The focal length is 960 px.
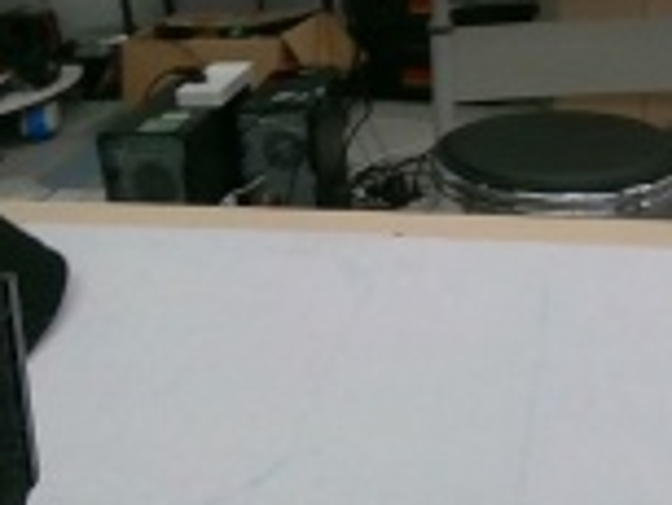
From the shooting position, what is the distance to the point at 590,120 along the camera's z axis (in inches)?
52.36

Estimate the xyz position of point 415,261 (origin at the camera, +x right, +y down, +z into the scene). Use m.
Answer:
(0.034, 0.004, 0.415)

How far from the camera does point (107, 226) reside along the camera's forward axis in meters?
0.48

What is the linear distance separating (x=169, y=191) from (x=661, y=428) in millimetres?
1497

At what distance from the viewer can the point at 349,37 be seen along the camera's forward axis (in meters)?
2.96

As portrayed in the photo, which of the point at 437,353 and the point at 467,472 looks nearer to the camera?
the point at 467,472

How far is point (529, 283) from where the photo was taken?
0.39 meters

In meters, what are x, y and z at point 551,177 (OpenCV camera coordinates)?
(0.254, -0.087, 1.138)

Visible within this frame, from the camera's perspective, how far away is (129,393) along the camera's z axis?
13.13 inches

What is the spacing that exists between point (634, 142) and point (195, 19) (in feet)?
7.70

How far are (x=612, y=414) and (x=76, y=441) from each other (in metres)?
0.17

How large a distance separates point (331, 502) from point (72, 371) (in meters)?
0.13

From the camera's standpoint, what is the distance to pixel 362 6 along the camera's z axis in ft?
9.61

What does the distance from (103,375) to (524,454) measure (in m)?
0.15

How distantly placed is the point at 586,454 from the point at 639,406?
3.3 cm

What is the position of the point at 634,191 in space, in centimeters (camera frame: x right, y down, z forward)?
(34.5, -7.0, 111.2)

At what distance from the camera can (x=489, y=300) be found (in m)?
0.38

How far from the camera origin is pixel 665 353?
332mm

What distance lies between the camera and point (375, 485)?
10.84 inches
